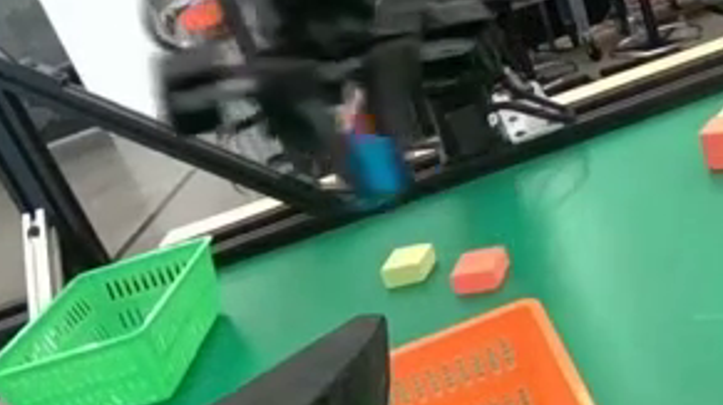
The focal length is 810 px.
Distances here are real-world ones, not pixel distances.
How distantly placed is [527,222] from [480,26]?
0.156m

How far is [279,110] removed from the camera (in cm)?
43.5

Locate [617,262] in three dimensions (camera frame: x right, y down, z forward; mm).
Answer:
(152, 35, 460)

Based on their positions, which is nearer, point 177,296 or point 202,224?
point 177,296

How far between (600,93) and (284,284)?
0.327 m

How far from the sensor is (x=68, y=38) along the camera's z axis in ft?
14.065

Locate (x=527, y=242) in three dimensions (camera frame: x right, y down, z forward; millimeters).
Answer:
(113, 27, 532)

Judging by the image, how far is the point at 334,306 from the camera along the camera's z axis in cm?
56.3

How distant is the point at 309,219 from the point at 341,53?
0.295 meters

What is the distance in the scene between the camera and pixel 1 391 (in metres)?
0.525

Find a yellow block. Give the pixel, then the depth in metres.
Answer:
(408, 264), 0.547 metres

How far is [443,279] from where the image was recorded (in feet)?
1.746

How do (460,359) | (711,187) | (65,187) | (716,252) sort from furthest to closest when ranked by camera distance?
(65,187) > (711,187) > (716,252) > (460,359)

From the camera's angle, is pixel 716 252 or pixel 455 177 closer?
pixel 716 252

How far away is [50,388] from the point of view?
0.524m

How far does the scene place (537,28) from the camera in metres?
3.494

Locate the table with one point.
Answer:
(664, 279)

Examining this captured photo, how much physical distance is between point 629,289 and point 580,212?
0.122 m

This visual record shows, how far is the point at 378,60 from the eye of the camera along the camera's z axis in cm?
43.8
